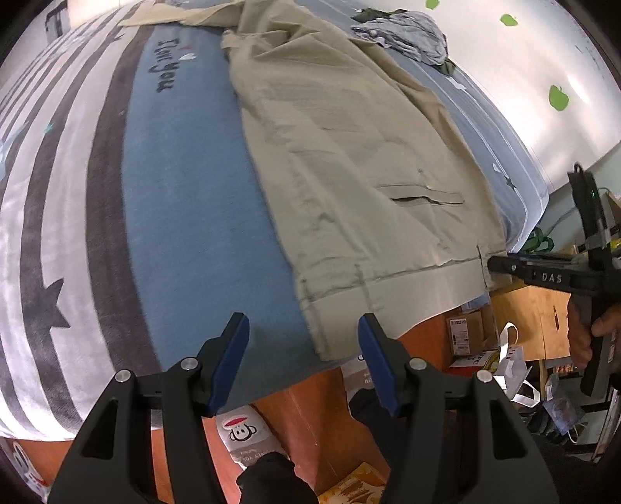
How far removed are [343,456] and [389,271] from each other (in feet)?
2.28

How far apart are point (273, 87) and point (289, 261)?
0.566 feet

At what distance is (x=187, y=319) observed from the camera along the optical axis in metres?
0.14

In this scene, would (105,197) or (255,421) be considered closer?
(105,197)

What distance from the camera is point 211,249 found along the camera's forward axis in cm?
15.7

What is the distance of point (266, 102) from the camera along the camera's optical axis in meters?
0.18

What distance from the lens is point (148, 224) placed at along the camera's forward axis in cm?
14.9

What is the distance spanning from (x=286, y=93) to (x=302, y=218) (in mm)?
134

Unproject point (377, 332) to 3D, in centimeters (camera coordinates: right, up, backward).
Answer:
(3.2, -3.4, -9.9)

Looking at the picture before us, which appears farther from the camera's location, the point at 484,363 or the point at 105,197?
the point at 484,363

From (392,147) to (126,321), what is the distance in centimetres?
27.5

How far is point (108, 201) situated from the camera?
0.467 feet

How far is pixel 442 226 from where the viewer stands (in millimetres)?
203

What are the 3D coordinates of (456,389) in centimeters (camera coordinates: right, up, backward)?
(5.4, -4.9, -6.3)

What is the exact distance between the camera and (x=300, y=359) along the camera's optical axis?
0.502 feet

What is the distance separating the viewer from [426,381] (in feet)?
0.21
